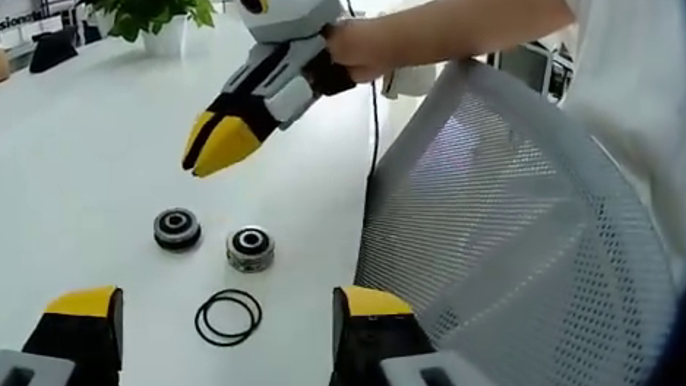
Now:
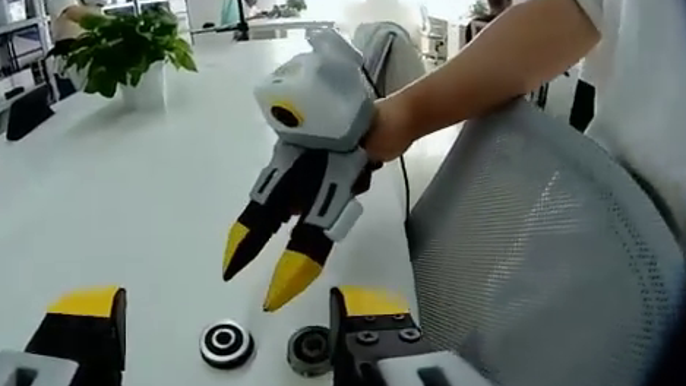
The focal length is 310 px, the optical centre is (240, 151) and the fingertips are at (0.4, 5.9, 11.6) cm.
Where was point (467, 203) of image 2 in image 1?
[430, 156]
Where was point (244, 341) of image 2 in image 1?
[192, 225]
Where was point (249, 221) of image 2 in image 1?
[216, 108]
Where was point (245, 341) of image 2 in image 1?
[193, 226]
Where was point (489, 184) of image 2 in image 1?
[450, 138]
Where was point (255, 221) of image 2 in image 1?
[220, 107]
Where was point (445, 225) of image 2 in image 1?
[406, 176]
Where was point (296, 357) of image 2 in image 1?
[234, 249]
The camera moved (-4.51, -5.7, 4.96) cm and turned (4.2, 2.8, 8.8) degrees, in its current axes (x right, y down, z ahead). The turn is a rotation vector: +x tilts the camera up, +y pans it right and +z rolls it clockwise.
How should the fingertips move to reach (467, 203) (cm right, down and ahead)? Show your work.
In image 1: (430, 156)
Lens distortion: too large to triangulate
Depth: about 24.4 cm
Right of the camera: about 22.5 cm
Down from the camera: about 5.3 cm
Offset = (right, down, depth) - fingertips = (22.5, 5.3, 24.4) - (0.4, 5.9, 11.6) = (22.1, -0.6, 12.8) cm
Between the fingers? no
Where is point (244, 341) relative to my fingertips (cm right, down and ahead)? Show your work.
In image 1: (192, 225)
Lens distortion: too large to triangulate
Depth: about 21.5 cm
Right of the camera: about 0.3 cm
Down from the camera: about 15.3 cm
Offset = (right, down, depth) - fingertips = (0.3, 15.3, 21.5) - (0.4, 5.9, 11.6) = (-0.1, 9.4, 9.9) cm
Between the fingers? no
